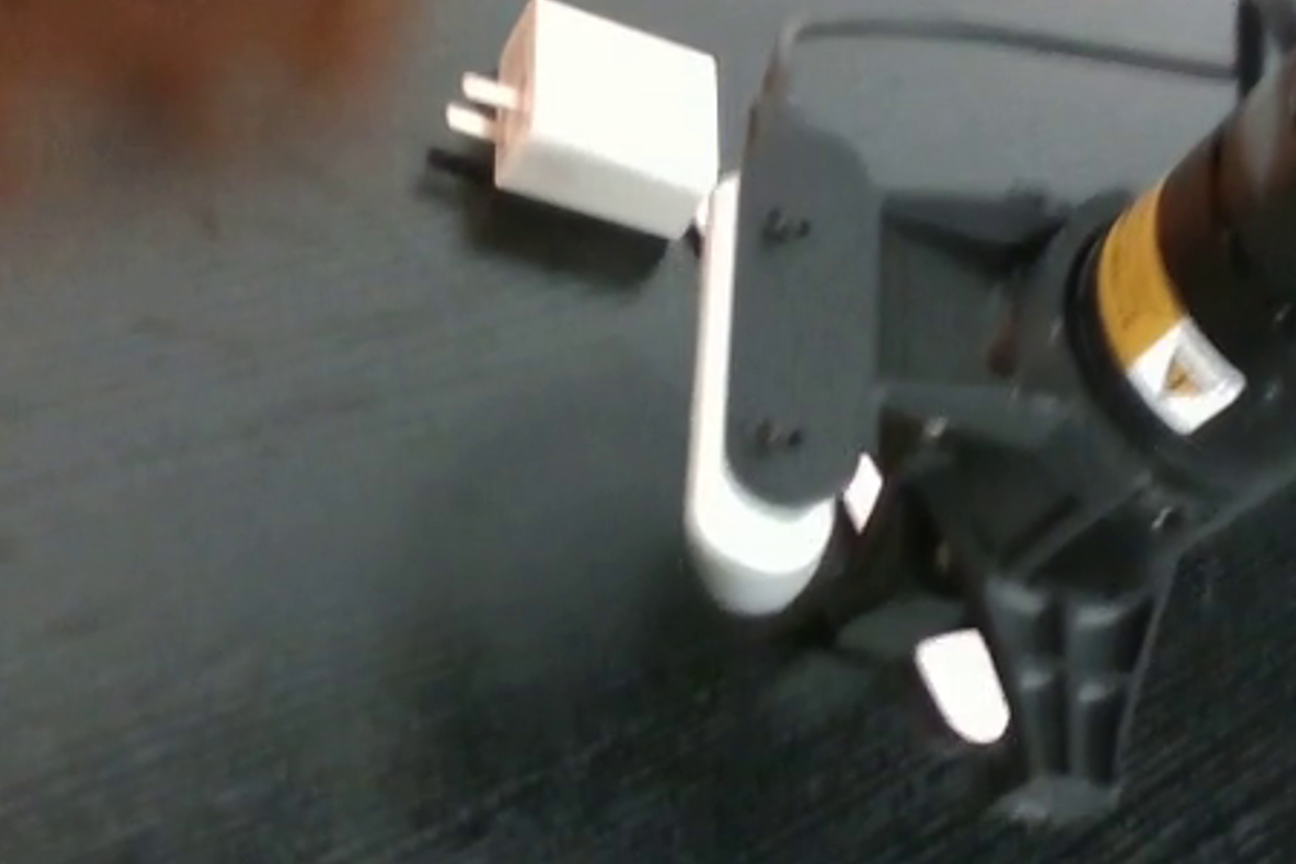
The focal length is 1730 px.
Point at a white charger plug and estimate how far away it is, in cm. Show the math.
Location: (588, 113)
Opposite edges: (560, 208), (624, 23)
Apparent size = √((624 − 560)² + (208 − 23)²) = 196 px
True size ≈ 5.1 cm
Distance = focal length × true size ÷ apparent size = 1730 × 5.1 ÷ 196 = 45.0 cm
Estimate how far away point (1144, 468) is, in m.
0.325
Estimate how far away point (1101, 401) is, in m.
0.322
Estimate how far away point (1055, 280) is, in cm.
33.5
